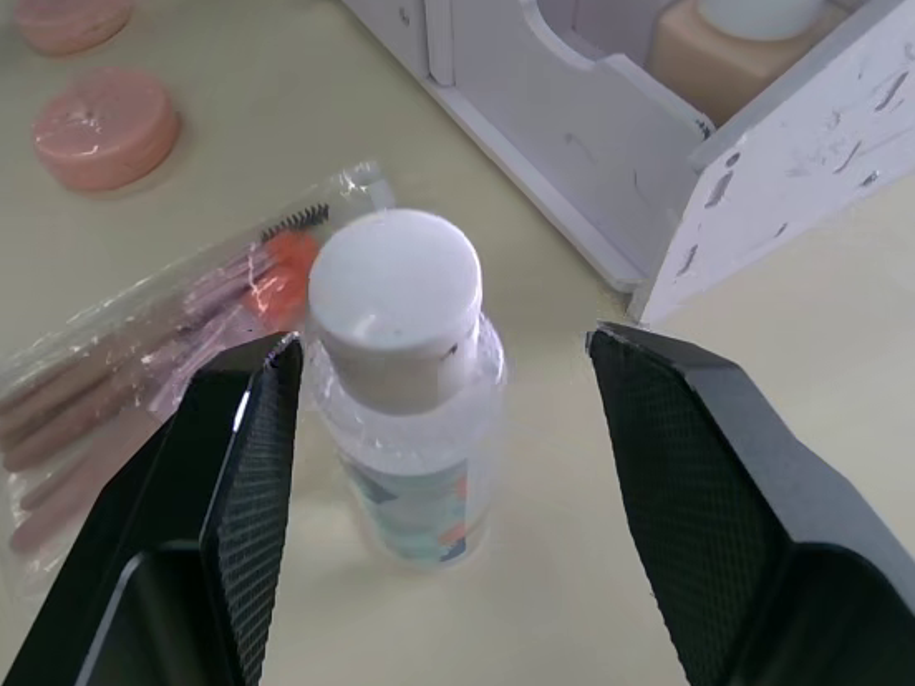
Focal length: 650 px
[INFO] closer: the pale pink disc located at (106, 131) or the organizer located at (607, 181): The organizer
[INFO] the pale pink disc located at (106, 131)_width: 2.1 inches
